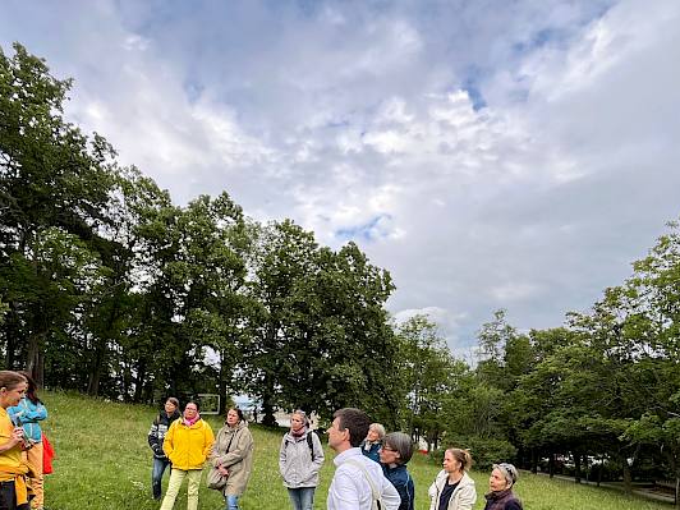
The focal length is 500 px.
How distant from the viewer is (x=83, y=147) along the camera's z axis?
87.8 ft

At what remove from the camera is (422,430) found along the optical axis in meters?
48.3

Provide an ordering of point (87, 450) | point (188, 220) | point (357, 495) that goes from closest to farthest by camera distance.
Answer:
1. point (357, 495)
2. point (87, 450)
3. point (188, 220)

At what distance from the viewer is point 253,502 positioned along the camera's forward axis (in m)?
9.67

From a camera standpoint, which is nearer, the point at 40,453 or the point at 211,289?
the point at 40,453

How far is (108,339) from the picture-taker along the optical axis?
93.3ft

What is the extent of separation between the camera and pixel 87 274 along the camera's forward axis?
24.1 meters

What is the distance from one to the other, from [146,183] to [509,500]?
2832 centimetres

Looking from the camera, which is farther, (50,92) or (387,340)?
(387,340)

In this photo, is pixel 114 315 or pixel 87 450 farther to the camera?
pixel 114 315

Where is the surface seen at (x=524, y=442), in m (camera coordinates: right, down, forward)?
(13.61, 13.96, 37.79)

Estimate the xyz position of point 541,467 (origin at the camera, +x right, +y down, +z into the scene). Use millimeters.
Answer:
(19593, 20796, 49933)

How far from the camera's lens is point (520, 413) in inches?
1453

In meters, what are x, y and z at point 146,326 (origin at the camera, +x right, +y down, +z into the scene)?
(-11.28, 4.15, 28.67)

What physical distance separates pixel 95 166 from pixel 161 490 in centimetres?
2264

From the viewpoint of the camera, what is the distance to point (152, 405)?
96.8 ft

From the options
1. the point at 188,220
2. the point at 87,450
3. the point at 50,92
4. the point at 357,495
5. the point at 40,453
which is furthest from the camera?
the point at 188,220

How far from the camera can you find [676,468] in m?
28.2

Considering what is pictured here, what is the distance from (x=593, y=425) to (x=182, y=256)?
2442cm

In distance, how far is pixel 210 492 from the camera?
30.9 feet

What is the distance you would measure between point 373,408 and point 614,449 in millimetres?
17326

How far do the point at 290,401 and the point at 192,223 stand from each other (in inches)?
473

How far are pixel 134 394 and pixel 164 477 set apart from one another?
26.0m
